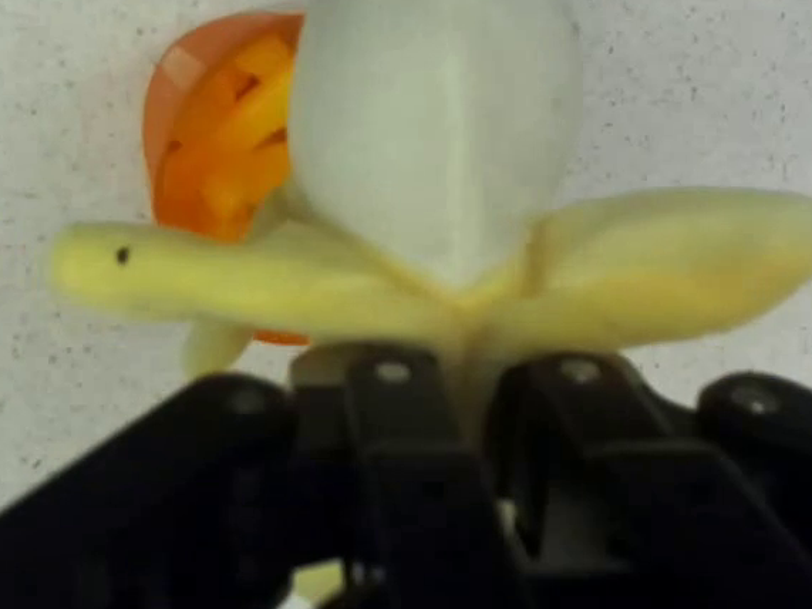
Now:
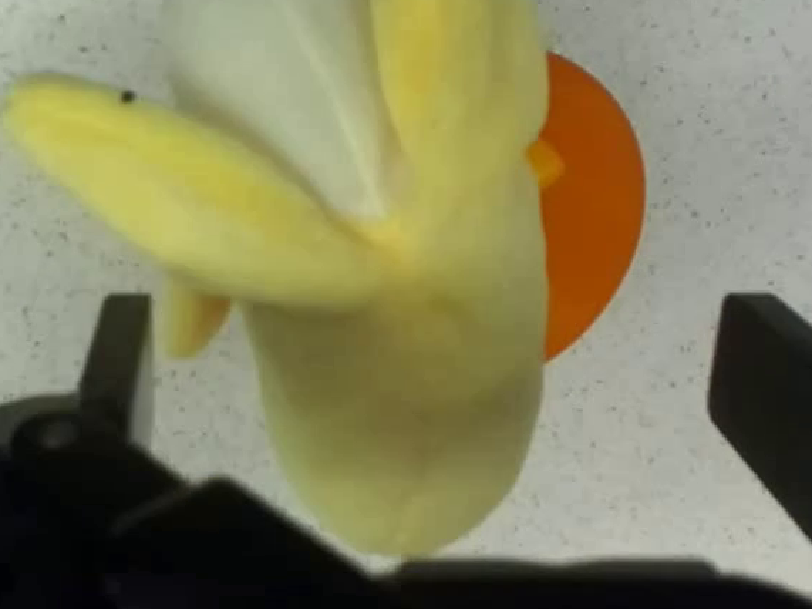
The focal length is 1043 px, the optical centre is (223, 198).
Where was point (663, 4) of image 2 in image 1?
out of view
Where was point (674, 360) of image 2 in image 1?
hidden
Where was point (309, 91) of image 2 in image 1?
moved
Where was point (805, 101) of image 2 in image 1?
[648, 53]
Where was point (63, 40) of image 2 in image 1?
out of view
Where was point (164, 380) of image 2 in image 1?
[60, 358]
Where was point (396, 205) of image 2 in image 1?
moved
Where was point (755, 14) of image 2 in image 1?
out of view
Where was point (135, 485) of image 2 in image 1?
on the gripper
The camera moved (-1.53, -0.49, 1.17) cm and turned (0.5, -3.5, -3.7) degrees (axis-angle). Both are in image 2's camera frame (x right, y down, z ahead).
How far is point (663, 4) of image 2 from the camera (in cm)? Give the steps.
Same point in image 1: out of view, so can't triangulate
Depth ≈ 28.9 cm
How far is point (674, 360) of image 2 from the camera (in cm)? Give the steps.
Same point in image 1: hidden, so can't triangulate
Depth ≈ 33.0 cm
